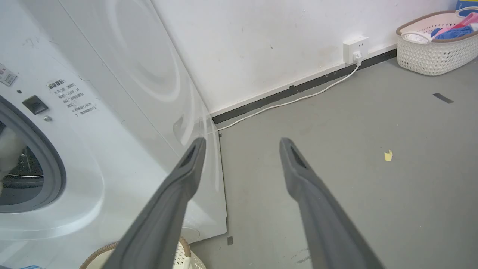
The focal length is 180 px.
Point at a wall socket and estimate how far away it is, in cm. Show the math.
Location: (357, 44)
Opposite edges: (343, 50), (368, 50)
Apparent span = 368 − 343 = 25 px
Actual span ≈ 10.8 cm
Distance from the camera = focal length × actual span ÷ apparent span = 180 × 10.8 ÷ 25 = 77.8 cm
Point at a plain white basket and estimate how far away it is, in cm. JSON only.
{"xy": [435, 57], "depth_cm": 62.3}
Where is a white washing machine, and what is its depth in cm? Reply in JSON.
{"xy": [103, 110], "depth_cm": 22.5}
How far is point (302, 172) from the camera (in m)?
0.085
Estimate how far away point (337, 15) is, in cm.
69.7
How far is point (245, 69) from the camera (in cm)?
76.1
